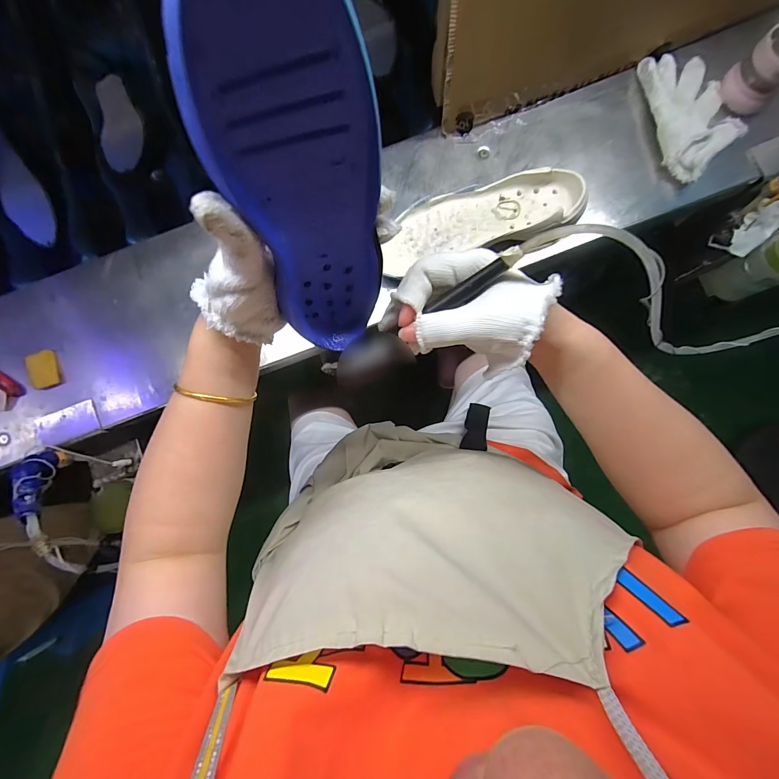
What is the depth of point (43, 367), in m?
0.508
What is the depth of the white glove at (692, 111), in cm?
50.3
